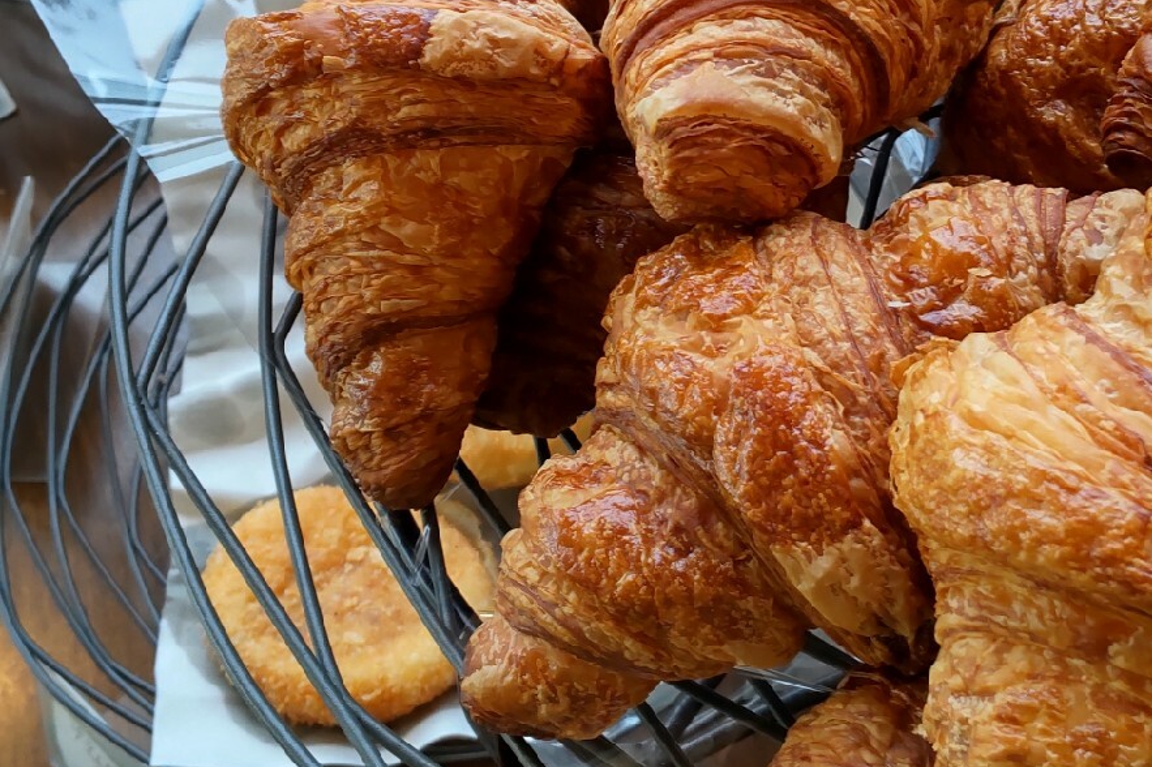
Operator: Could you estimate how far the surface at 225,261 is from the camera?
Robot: 0.600 m
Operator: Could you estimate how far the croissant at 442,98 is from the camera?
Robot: 0.399 m
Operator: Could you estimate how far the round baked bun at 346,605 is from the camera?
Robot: 0.576 m
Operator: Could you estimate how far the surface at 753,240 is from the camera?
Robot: 0.381 m
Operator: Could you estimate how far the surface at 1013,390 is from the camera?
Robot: 0.333 m
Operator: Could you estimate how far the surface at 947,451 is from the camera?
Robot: 0.332 m
